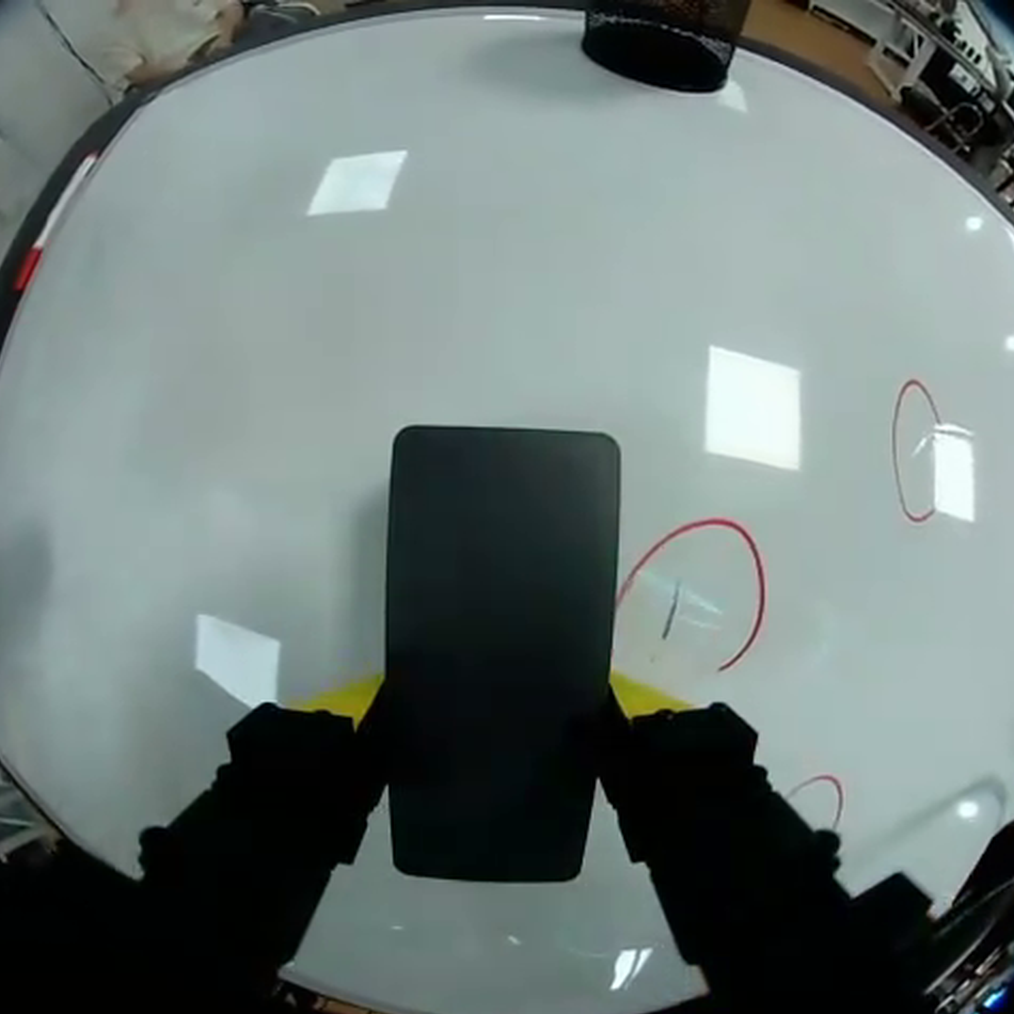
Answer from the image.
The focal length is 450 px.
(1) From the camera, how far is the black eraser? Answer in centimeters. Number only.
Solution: 8.9
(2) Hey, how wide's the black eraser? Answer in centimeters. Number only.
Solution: 4.7
